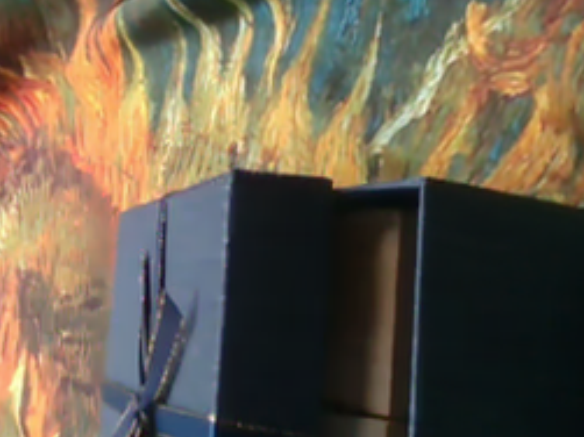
Is the spot at pixel (503, 59) nearer to the point the photo was taken from than the spot at pixel (315, 80)?
A. Yes
B. No
Answer: A
The spot at pixel (399, 354) is how far from the camera?
A. 74.7 centimetres
B. 30.4 centimetres
C. 47.6 centimetres
Answer: B
Estimate depth: the spot at pixel (245, 352).
A. 30.0 centimetres
B. 62.2 centimetres
C. 129.3 centimetres
D. 268.4 centimetres
Answer: A
What's the distance from my viewpoint to the spot at pixel (445, 301)?
A. 28.5 centimetres
B. 57.7 centimetres
Answer: A
what is distance of the spot at pixel (187, 73) to the camera
A. 53.3 centimetres
B. 14.8 centimetres
C. 34.8 centimetres
D. 22.7 centimetres
Answer: A
depth of the spot at pixel (408, 91)
A. 9.1 centimetres
B. 19.1 centimetres
C. 39.8 centimetres
Answer: C
Could you work out the distance between the spot at pixel (245, 352) and the spot at pixel (187, 73)?
A. 26.2 centimetres
B. 13.7 centimetres
Answer: A
